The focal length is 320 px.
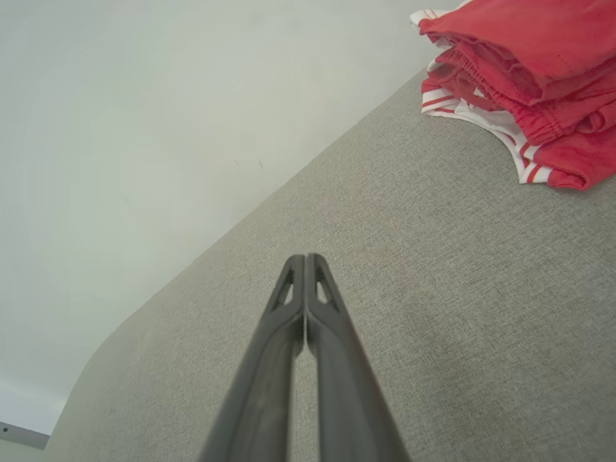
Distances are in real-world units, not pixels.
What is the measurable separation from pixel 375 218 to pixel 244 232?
23.3 centimetres

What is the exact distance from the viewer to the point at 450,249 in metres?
0.196

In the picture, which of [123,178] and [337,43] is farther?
[123,178]

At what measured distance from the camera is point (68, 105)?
55.4cm

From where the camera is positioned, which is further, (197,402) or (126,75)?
(126,75)

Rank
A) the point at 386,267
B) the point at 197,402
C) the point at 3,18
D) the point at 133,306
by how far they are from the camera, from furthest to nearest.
the point at 133,306 → the point at 3,18 → the point at 197,402 → the point at 386,267

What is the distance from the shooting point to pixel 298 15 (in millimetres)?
502

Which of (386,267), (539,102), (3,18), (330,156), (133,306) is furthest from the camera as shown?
(133,306)

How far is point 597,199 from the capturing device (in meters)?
0.157

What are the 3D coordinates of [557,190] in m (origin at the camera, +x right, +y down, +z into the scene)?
(0.142, -0.023, 0.173)

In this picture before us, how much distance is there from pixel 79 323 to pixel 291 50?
87.7cm

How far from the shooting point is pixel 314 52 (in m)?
0.533

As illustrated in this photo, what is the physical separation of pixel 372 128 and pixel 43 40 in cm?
55.3

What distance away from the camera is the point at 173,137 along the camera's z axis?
59.8 cm

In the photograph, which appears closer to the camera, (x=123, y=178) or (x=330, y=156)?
(x=330, y=156)

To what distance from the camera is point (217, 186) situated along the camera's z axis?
0.661m

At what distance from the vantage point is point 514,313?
0.505 feet

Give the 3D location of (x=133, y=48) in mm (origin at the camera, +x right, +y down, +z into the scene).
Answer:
(-288, -300, 512)

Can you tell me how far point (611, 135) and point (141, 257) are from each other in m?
0.818

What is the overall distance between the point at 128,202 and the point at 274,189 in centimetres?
30.9

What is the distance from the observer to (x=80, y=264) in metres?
0.746

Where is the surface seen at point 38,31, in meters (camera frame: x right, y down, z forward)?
(-0.432, -0.321, 0.488)

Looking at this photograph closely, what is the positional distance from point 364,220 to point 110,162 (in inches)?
22.47
